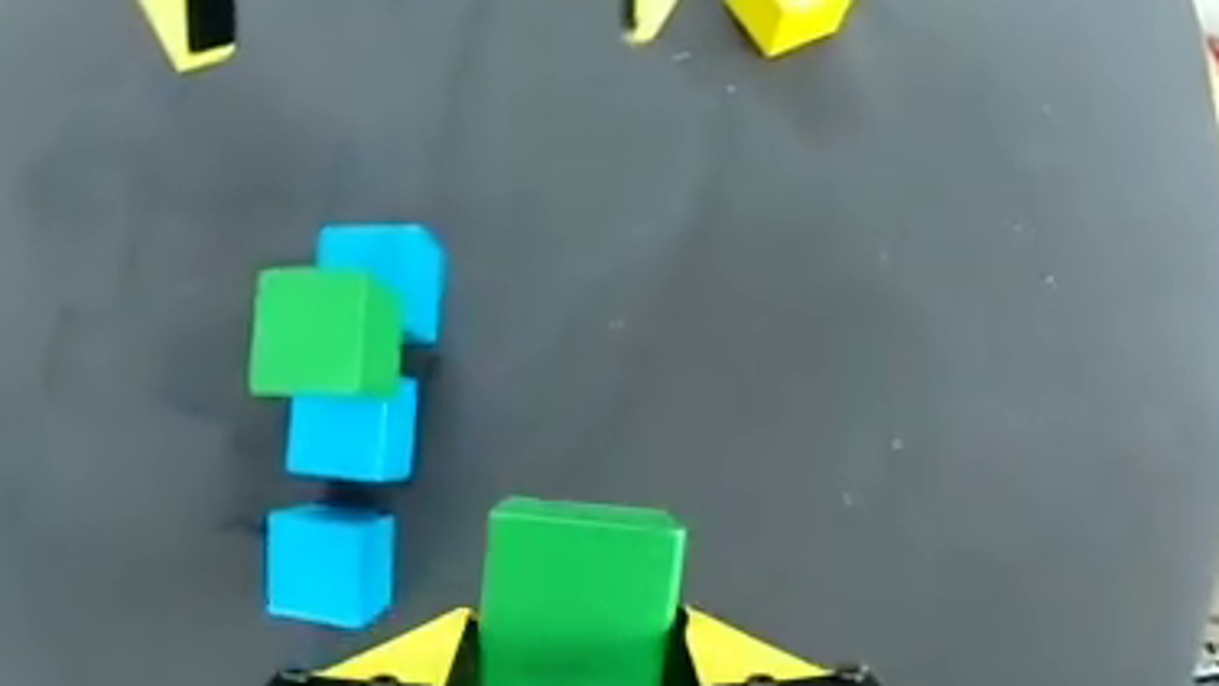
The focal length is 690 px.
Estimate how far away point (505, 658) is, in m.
0.100
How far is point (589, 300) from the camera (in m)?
0.214
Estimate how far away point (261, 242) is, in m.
0.223
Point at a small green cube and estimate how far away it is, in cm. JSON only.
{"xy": [580, 599], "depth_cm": 10.0}
